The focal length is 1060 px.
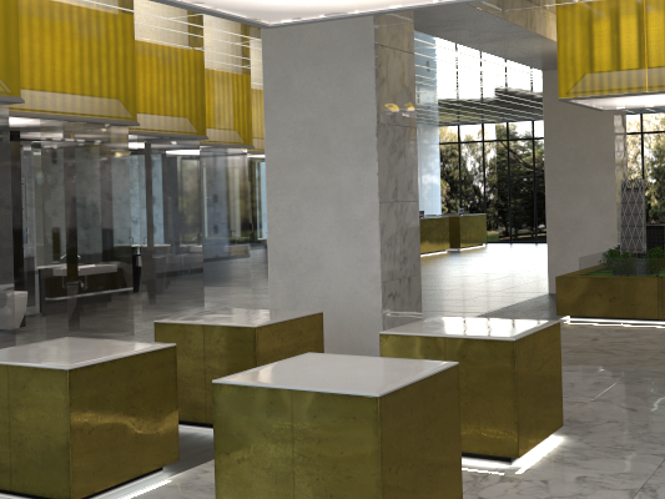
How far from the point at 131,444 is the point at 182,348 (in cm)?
242

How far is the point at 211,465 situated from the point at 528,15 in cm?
1250

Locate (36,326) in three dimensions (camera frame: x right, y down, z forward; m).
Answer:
(-5.95, 1.56, 20.91)

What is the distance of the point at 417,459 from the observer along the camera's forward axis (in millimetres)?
7658

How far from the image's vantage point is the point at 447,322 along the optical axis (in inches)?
435

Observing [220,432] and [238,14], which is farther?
[238,14]

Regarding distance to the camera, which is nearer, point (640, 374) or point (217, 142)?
point (640, 374)

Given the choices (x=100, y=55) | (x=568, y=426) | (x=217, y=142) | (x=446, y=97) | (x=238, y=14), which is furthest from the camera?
(x=446, y=97)

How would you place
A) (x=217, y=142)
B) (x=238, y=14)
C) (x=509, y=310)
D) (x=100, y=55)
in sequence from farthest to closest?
(x=217, y=142)
(x=509, y=310)
(x=100, y=55)
(x=238, y=14)

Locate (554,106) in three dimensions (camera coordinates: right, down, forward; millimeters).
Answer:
(5244, -3450, 26469)

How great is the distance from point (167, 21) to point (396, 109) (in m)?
7.54

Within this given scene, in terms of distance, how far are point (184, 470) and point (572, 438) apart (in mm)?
3938

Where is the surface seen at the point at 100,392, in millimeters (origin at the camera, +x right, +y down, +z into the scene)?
(-1902, 1170, 8581)

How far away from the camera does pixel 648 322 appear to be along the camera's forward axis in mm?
20693

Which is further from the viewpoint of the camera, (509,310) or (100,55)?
(509,310)

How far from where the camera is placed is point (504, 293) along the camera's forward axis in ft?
87.9

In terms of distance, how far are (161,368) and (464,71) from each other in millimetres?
22797

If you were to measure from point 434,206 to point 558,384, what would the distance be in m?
43.1

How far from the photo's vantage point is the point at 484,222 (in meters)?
51.4

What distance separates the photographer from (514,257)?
137ft

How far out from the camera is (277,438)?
7.42 metres

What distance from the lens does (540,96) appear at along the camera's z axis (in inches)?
1566

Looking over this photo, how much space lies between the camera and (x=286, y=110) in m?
14.1
